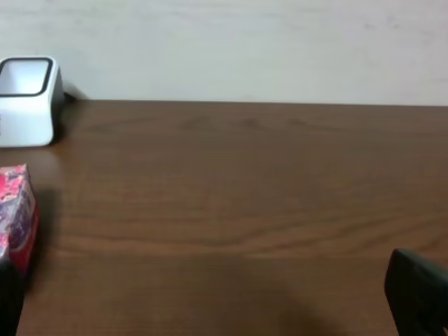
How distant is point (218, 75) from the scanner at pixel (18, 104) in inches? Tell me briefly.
Somewhere around 11.6 inches.

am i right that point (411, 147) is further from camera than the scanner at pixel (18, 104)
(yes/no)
Yes.

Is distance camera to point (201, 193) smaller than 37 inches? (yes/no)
Yes.

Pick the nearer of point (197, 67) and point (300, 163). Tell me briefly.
Point (300, 163).

